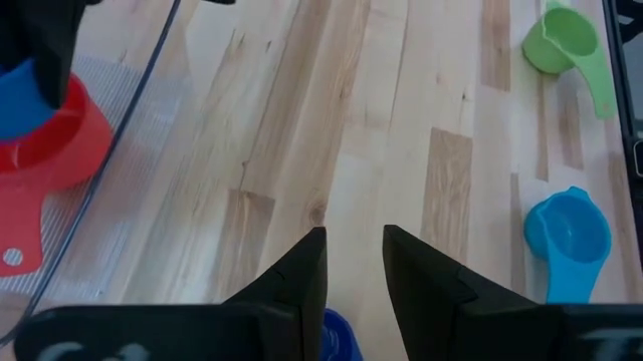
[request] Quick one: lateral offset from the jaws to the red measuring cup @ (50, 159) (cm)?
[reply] 18.2 to the left
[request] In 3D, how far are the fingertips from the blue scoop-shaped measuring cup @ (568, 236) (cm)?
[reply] 30.6
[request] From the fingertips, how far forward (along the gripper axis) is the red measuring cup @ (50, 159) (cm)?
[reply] 9.8
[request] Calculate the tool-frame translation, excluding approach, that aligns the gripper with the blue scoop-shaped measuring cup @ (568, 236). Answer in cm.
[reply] 22.6 to the right / 9.9 down
